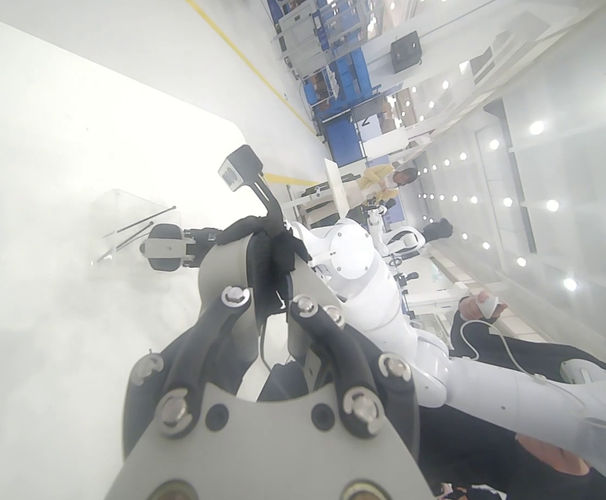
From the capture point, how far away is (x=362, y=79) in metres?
5.00

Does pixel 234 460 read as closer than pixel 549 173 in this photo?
Yes

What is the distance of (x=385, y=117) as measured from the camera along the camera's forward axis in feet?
19.41

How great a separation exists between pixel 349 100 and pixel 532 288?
5.13m

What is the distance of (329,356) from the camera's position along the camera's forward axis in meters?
0.08

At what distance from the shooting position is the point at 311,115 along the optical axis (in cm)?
556.4

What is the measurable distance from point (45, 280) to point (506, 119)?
6.66m

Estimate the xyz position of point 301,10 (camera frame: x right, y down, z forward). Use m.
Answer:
(-0.051, -4.214, 4.211)

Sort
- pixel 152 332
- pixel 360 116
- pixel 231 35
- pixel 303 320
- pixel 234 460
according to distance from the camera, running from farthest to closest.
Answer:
1. pixel 360 116
2. pixel 231 35
3. pixel 152 332
4. pixel 303 320
5. pixel 234 460

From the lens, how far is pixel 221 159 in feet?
1.86

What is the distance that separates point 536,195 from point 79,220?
6.29 metres

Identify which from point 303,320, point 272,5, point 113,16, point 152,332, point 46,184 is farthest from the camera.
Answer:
point 272,5

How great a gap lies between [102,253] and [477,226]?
7172mm

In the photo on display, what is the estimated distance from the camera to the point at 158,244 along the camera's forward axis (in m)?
0.26

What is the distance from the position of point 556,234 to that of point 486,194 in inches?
59.27

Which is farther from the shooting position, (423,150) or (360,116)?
(423,150)

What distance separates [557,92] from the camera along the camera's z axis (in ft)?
13.45

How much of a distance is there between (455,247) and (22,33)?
7.47 meters

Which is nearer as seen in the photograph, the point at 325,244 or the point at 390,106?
the point at 325,244

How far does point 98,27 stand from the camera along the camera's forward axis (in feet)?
3.72

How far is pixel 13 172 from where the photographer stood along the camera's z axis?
202 mm

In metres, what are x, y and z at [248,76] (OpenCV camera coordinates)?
(-0.690, -2.126, 2.888)

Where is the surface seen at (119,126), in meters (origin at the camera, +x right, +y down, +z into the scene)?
(-0.268, -0.179, 0.323)
